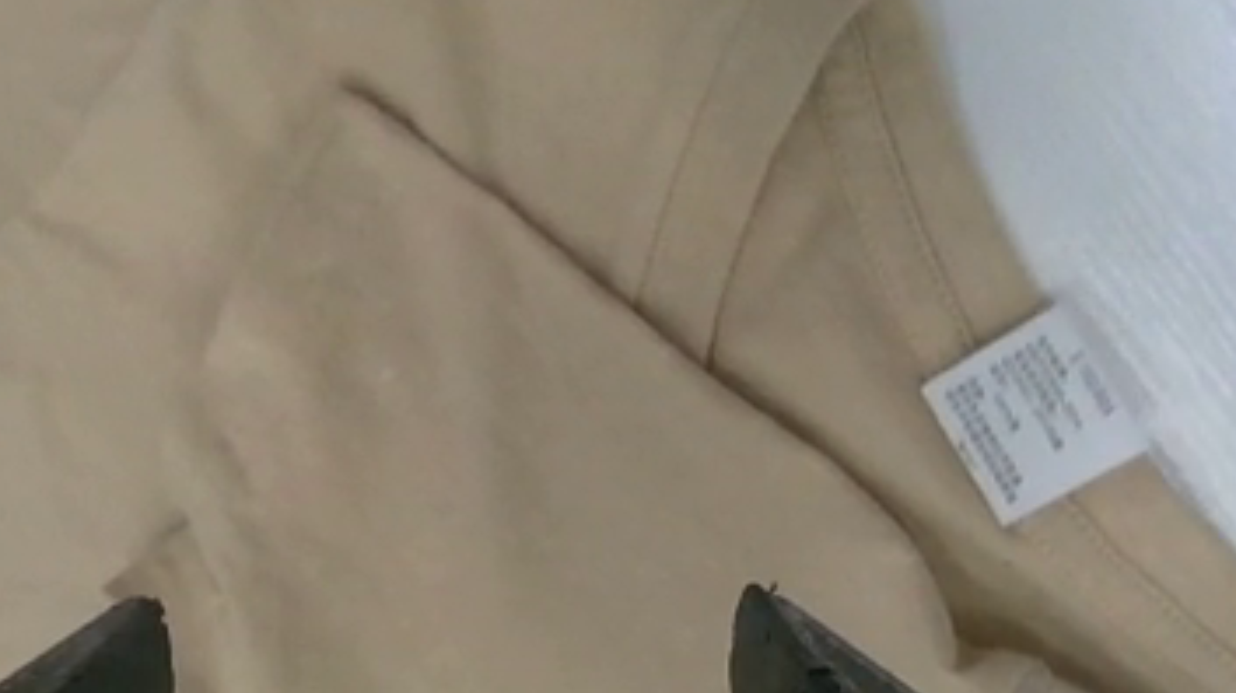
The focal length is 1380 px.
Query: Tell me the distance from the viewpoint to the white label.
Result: Approx. 0.261 meters.
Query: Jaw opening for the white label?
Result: Approx. 0.034 meters.
